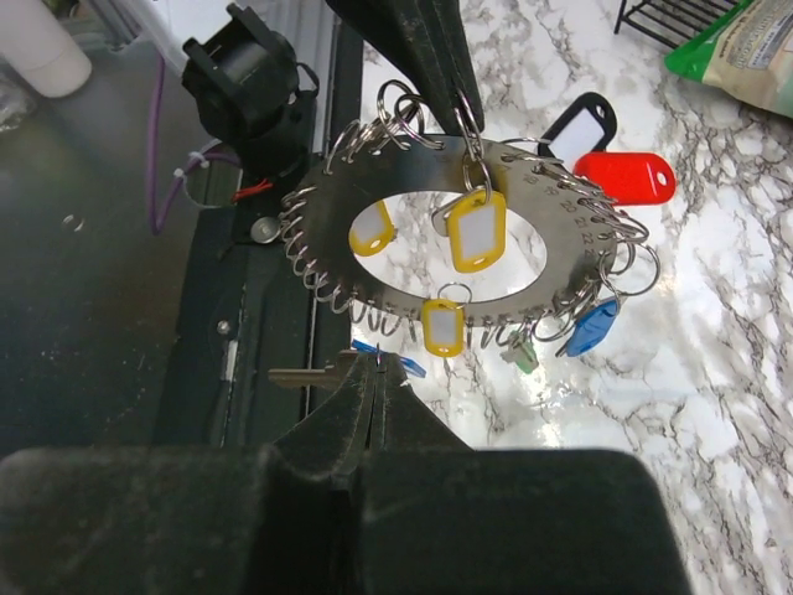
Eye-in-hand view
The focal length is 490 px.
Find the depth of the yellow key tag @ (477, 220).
6.7 inches.
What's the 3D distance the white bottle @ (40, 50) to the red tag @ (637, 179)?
27.2 inches.
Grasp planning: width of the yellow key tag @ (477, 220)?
0.8 inches.
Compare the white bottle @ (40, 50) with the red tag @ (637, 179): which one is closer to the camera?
The red tag.
